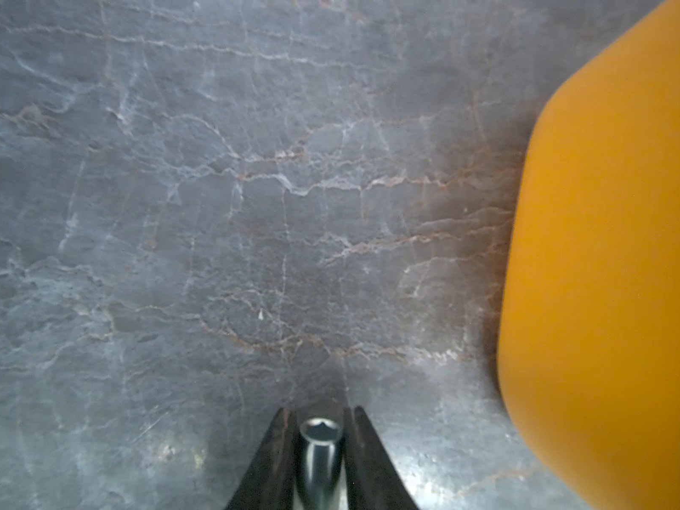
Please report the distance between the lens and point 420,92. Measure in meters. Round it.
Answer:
0.11 meters
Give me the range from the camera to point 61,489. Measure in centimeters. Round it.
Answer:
8 centimeters
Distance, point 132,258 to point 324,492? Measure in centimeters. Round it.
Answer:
9 centimeters
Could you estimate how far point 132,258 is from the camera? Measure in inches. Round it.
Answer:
4 inches
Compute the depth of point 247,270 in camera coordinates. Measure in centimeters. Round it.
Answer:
10 centimeters
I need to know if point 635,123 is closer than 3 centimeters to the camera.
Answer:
no
